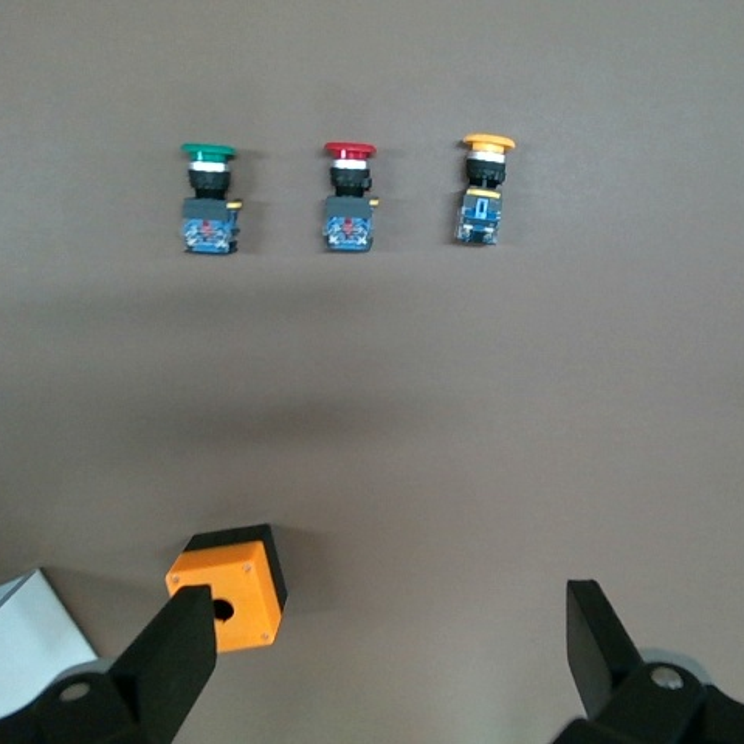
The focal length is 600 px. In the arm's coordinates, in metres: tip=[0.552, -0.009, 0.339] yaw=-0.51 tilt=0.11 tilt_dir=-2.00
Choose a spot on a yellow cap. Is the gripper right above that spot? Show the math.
Yellow cap: pixel (482, 143)
Where the gripper would land: (408, 351)
Gap right in the picture ≈ 0.057 m
Gap up in the picture ≈ 0.160 m
Picture right, in the arm's axes = (cos(yaw), sin(yaw)) = (cos(-0.51), sin(-0.51)) = (0.873, -0.488)
Picture up, in the arm's axes = (-sin(yaw), cos(yaw)) = (0.488, 0.873)
Move = gap right · picture right + gap up · picture up = 0.057 · (0.873, -0.488) + 0.160 · (0.488, 0.873) = (0.128, 0.112) m
Target = tip + move = (0.552, -0.009) + (0.128, 0.112) = (0.680, 0.103) m
Distance to move = √(0.128² + 0.112²) = 0.170 m
Lined up (within 0.02 m)? 0.170 ≥ 0.02, so no
